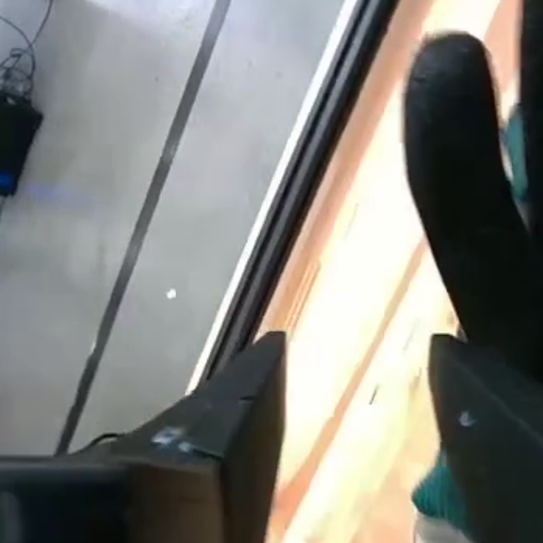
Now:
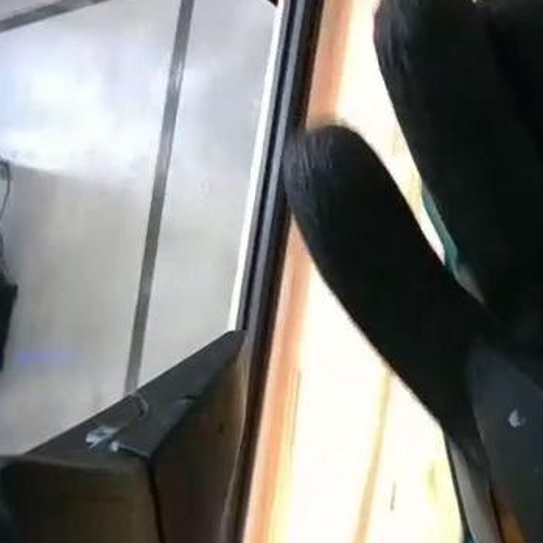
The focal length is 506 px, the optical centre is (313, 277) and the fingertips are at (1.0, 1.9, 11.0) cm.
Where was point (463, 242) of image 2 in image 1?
[534, 177]
